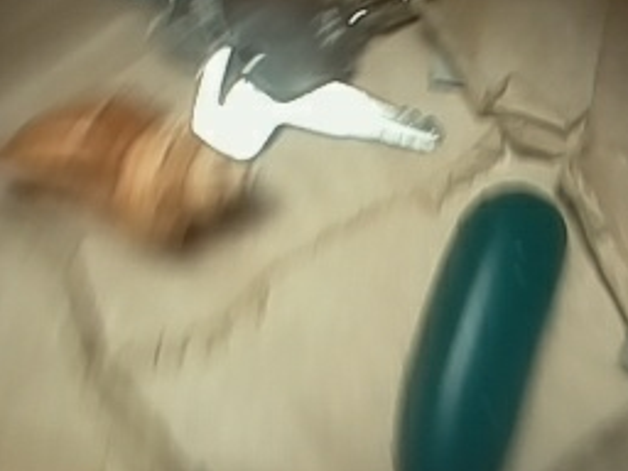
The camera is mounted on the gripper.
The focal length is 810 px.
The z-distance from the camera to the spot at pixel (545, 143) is 189 millimetres.
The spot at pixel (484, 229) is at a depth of 174 millimetres.
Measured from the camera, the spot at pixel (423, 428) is 167 millimetres away.
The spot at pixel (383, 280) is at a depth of 187 millimetres.
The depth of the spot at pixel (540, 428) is 175 millimetres.
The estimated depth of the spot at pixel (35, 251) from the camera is 193 millimetres.
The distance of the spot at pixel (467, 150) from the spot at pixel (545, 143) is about 18 millimetres.
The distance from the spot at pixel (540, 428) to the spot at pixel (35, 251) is 124 millimetres.
